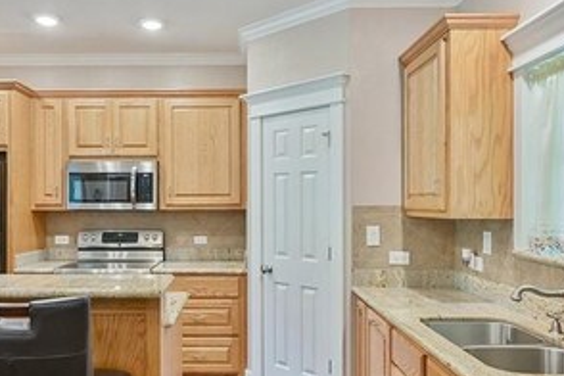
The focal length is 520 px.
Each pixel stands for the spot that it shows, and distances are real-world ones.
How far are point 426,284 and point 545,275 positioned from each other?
93 cm

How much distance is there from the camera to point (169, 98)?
4.35m

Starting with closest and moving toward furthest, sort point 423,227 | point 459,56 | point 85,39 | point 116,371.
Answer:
point 116,371, point 459,56, point 423,227, point 85,39

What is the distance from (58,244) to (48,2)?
2165mm

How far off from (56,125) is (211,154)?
1.36 meters

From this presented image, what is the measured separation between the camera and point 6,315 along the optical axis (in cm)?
156

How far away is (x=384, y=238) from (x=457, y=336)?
1014 millimetres

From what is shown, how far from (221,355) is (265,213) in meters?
1.20

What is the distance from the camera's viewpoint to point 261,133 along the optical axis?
151 inches

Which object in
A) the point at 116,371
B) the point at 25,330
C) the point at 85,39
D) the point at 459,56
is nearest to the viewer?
the point at 25,330

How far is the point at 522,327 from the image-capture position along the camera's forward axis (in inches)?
88.2

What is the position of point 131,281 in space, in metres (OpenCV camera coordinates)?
(-0.63, 0.38, 2.06)

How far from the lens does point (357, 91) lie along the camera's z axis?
3365 millimetres

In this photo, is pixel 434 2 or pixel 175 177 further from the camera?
pixel 175 177

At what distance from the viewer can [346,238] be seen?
3.30 metres

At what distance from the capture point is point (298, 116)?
3.63 meters

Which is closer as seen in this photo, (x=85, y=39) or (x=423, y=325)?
(x=423, y=325)

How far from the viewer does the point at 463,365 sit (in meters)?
1.69

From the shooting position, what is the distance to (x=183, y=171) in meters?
4.34

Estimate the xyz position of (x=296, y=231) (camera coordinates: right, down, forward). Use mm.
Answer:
(81, 306, 3598)

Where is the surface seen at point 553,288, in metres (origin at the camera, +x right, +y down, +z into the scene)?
(1.18, 0.45, 2.37)

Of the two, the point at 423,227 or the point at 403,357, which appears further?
the point at 423,227

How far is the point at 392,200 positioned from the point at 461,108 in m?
0.83
